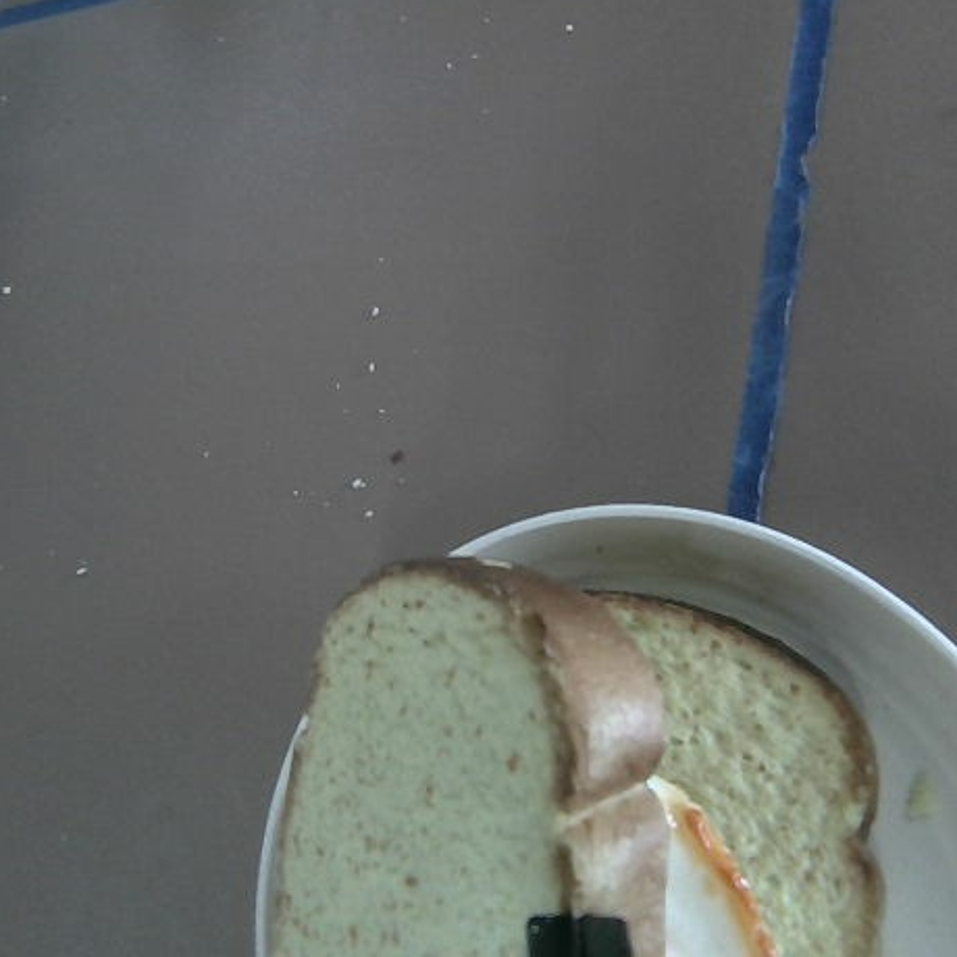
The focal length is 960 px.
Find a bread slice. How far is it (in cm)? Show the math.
Position in the image: (768, 749)
Opposite edges: (698, 800), (848, 699)
Span in pixels = √((848 − 698)² + (800 − 699)²) = 181 px
True span ≈ 4.0 cm
Depth = focal length × true span ÷ span in pixels = 960 × 4.0 ÷ 181 = 21.2 cm
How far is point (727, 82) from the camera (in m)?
0.273
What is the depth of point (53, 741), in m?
0.347
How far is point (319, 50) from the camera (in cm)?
35.3
